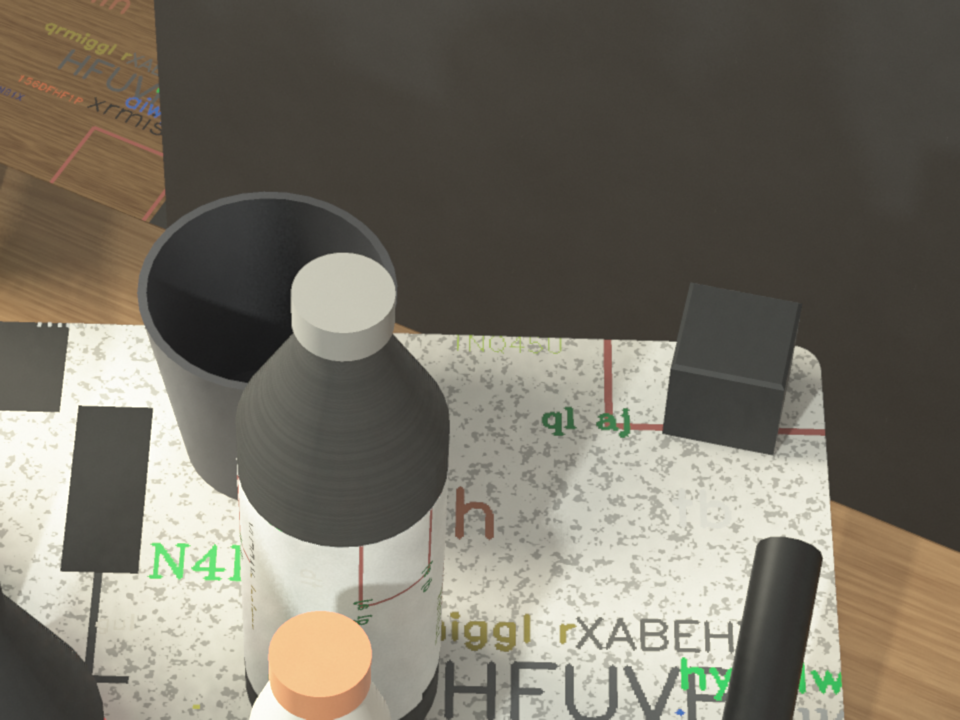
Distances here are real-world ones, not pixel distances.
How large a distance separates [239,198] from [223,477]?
0.317 feet

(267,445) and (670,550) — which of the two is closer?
(267,445)

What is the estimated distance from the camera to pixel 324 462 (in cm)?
97.7

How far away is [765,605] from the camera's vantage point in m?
1.053

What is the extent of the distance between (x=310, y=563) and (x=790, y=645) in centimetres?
15.7

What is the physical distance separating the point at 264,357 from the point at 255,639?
0.151 meters

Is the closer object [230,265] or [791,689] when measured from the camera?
[791,689]

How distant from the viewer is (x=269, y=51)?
1680 millimetres

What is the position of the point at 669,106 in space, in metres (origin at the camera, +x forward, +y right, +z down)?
(1.572, 0.090, -0.120)

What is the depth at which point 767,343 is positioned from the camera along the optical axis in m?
1.157

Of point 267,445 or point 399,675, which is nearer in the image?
point 267,445

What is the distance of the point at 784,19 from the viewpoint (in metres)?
1.495

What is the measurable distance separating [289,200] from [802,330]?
1.831 feet

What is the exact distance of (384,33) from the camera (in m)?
1.629

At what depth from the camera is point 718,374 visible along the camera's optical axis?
1.149 m

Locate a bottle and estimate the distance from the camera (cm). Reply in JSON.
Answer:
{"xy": [345, 483], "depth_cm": 98.0}

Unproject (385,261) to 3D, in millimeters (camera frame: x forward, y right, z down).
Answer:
(1121, -32, -33)

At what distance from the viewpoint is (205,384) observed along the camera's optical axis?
1089mm
